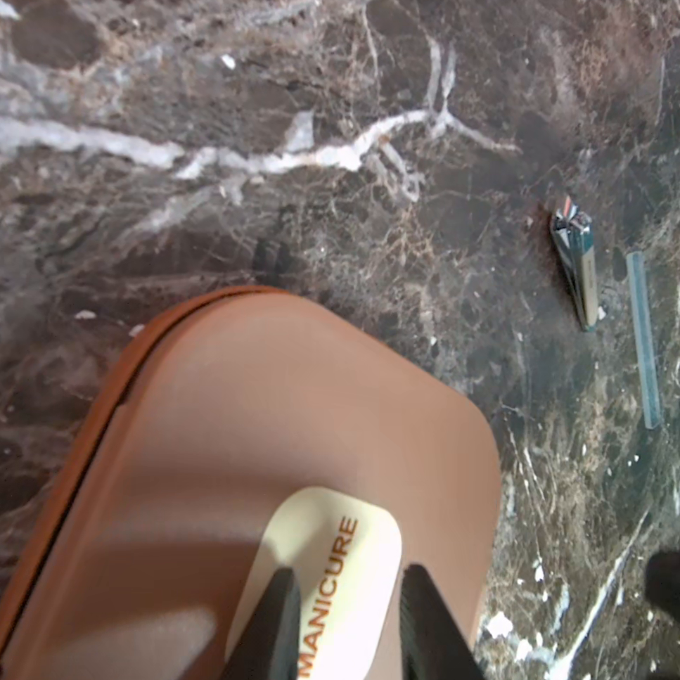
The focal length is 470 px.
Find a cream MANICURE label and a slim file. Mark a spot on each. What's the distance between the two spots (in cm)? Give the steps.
Cream MANICURE label: pixel (340, 572), depth ≈ 10.5 cm
Slim file: pixel (640, 337), depth ≈ 25.5 cm
Gap in the image plane ≈ 16.7 cm
Depth gap = 25.5 - 10.5 = 15.0 cm
Total distance = √(gap in the image plane² + depth gap²) = √(16.7² + 15.0²) = 22.4 cm
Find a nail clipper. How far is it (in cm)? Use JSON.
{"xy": [578, 264], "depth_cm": 20.3}
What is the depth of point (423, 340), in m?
0.16
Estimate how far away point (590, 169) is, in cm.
22.7
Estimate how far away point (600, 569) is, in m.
0.23
